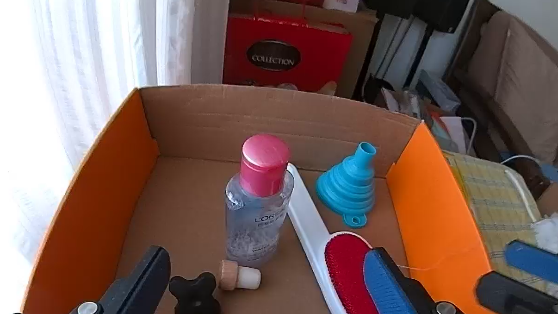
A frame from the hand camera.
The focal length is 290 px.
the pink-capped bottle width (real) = 0.041 metres
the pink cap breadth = 0.025 metres
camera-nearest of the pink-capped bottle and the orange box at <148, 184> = The pink-capped bottle
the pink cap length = 0.037 metres
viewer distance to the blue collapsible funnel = 0.277 metres
